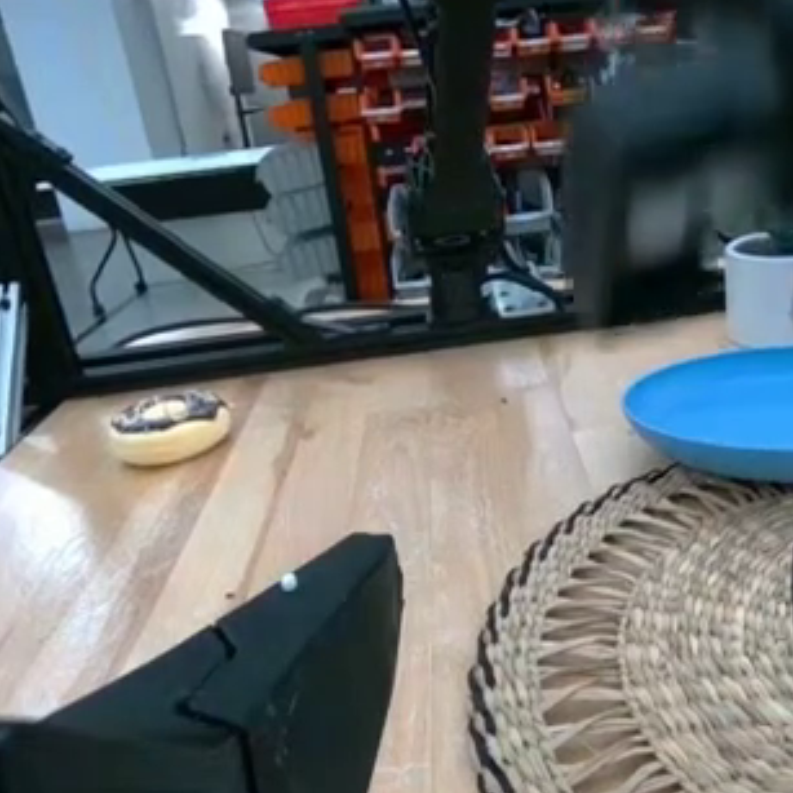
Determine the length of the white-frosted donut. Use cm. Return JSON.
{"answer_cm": 8}

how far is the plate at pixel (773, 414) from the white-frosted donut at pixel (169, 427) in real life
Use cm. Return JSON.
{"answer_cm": 40}

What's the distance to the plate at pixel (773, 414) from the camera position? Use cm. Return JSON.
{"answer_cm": 52}

